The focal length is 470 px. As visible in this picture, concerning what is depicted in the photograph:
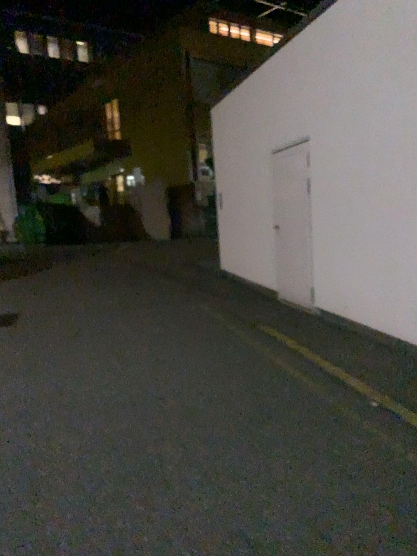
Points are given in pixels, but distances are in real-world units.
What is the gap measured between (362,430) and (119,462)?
4.94ft

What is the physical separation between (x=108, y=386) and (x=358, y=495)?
2.11 meters

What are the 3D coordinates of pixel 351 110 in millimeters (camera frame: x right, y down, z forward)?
(1404, -1568, 4551)

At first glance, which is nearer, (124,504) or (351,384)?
(124,504)

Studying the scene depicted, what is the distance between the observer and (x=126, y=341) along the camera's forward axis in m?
4.98

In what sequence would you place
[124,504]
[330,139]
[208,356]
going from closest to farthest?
[124,504]
[208,356]
[330,139]

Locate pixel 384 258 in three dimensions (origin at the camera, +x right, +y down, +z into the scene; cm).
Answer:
(161, -12, 425)

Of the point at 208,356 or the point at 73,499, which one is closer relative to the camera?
the point at 73,499

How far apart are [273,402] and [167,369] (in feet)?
3.61

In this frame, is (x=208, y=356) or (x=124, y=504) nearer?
(x=124, y=504)

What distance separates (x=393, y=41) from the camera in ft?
12.7

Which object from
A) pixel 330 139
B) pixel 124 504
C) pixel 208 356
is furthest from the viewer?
pixel 330 139

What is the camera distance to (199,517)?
2158 mm

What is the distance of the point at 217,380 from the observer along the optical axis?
385 cm

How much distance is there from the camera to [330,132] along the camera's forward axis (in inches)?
196

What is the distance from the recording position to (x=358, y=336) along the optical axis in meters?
4.69

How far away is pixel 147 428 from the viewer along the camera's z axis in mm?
3031

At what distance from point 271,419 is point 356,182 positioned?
2.55 meters

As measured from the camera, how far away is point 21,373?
13.5 ft

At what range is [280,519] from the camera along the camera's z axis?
2.12m

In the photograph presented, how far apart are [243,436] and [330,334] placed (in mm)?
2274

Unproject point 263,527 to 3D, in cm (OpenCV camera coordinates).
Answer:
(24, 113, 207)

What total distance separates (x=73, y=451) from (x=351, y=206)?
339 cm
